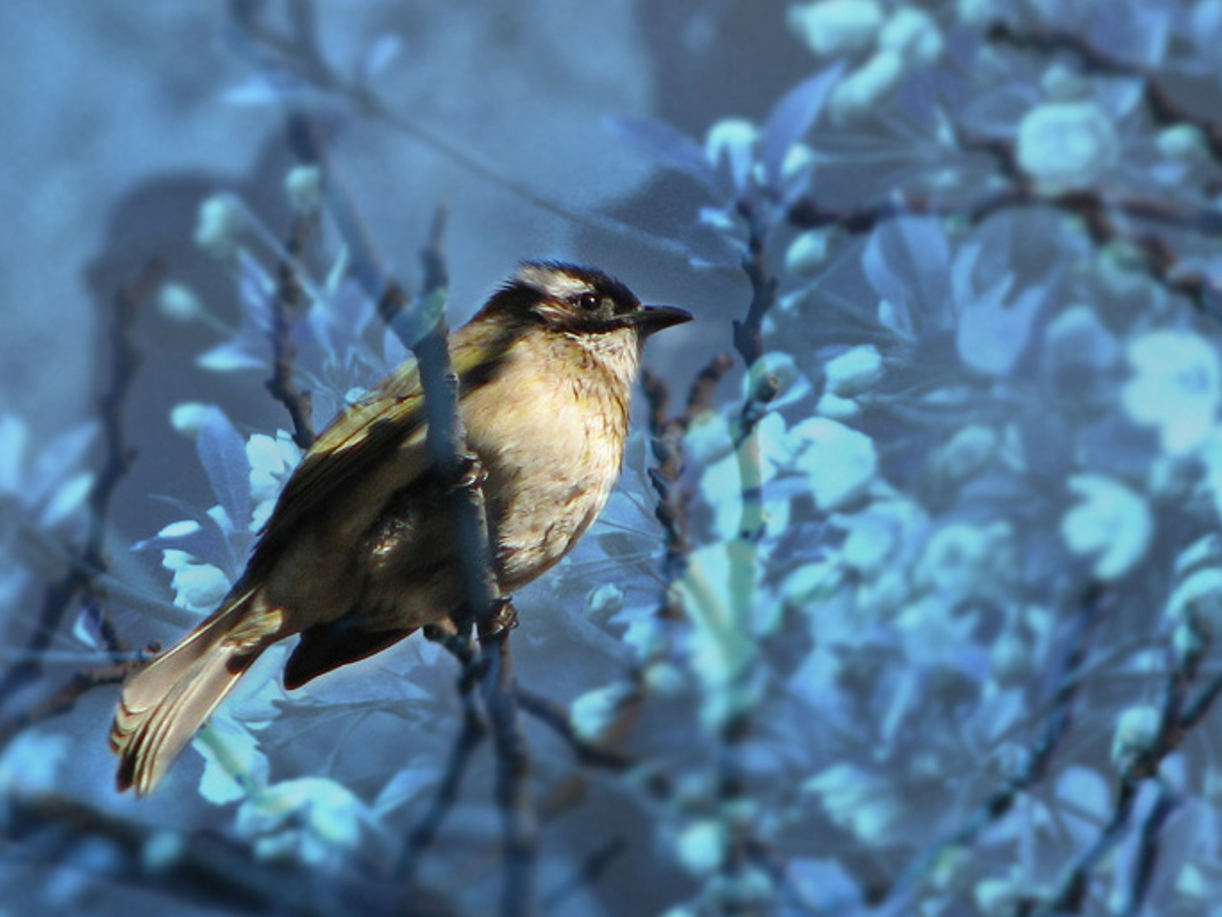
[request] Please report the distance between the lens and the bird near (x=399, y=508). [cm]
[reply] Looks like 47.1 cm.
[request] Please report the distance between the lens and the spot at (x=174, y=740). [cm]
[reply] Looks like 46.1 cm.
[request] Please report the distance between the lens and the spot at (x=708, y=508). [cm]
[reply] Looks like 46.3 cm.
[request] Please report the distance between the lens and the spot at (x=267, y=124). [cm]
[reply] Looks like 42.1 cm.
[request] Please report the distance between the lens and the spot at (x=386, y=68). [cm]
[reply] Looks like 41.3 cm.
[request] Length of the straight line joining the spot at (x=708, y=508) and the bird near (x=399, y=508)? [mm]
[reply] About 77 mm, straight-line.
